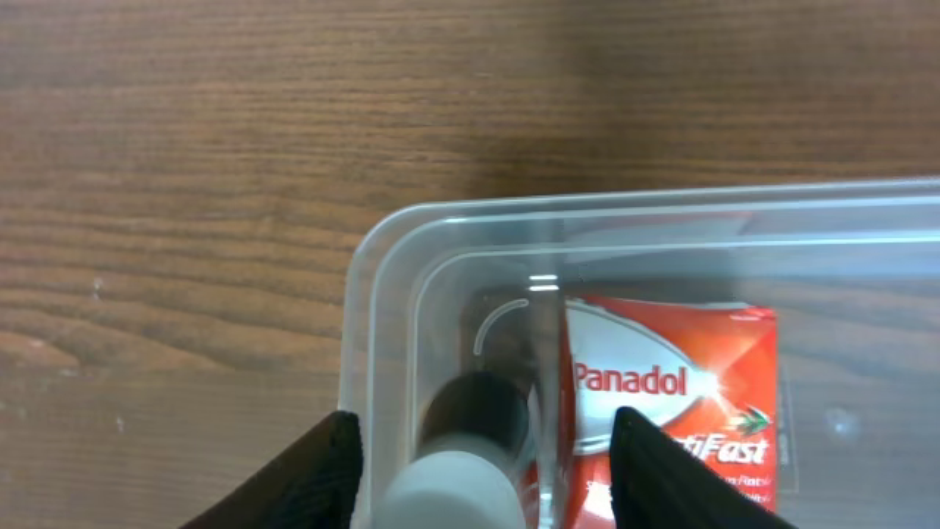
**Question:** What's the z-distance of the white cap from the camera?
A. 85 millimetres B. 145 millimetres
**Answer:** A.

**Question:** how much do we translate the arm in the plane normal to the approach direction to target the white cap
**Answer:** Left 3 millimetres; down 2 millimetres.

